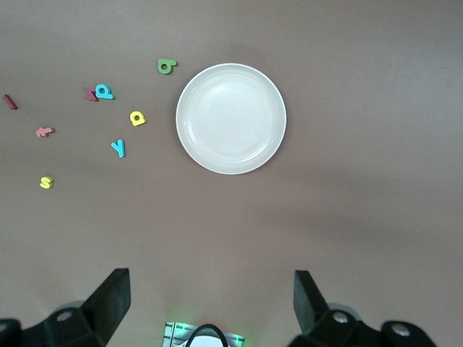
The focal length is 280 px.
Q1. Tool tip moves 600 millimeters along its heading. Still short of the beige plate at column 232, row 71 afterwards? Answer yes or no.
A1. No.

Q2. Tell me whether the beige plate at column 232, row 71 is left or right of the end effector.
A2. right

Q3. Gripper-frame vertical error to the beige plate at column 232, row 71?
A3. Up 200 millimeters.

